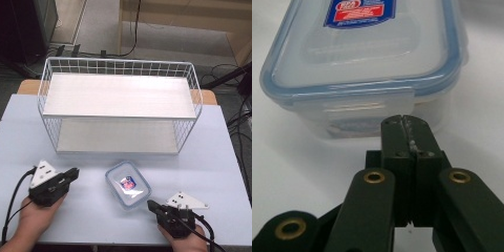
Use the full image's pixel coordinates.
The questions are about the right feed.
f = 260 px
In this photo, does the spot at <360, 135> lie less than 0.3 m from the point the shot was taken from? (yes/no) Yes
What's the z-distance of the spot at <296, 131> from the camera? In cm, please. 16.3 cm
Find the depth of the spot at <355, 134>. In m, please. 0.149 m
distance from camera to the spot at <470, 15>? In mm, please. 189 mm
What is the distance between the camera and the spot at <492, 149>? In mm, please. 128 mm
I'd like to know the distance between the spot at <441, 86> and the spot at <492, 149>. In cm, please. 4.7 cm
